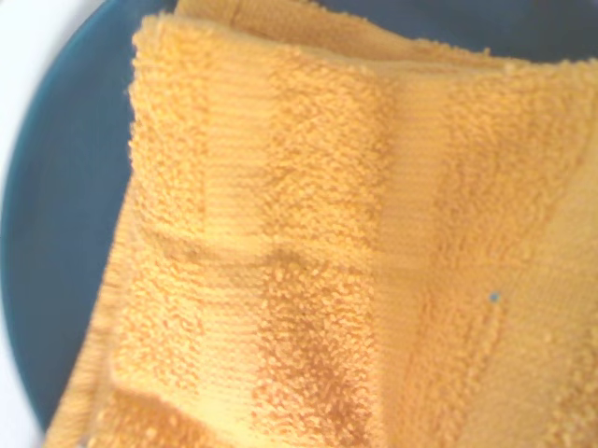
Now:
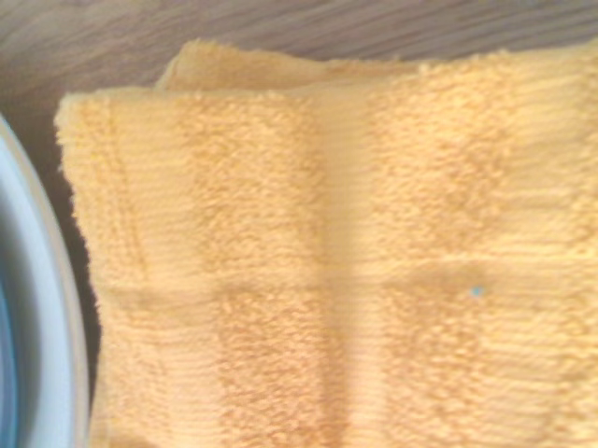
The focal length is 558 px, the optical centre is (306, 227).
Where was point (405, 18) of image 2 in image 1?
out of view
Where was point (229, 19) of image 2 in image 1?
out of view
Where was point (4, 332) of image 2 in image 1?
out of view
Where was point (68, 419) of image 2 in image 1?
out of view
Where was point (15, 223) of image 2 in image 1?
out of view
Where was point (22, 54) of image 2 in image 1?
out of view
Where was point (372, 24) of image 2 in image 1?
out of view
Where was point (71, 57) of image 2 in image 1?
out of view
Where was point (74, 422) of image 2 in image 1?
out of view
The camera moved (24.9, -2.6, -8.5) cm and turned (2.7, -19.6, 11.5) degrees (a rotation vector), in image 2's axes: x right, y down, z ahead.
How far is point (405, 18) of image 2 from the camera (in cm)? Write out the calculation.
Match in image 1: out of view, so can't triangulate
Depth ≈ 16.1 cm
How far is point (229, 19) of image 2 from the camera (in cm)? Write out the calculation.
Match in image 1: out of view, so can't triangulate
Depth ≈ 18.2 cm
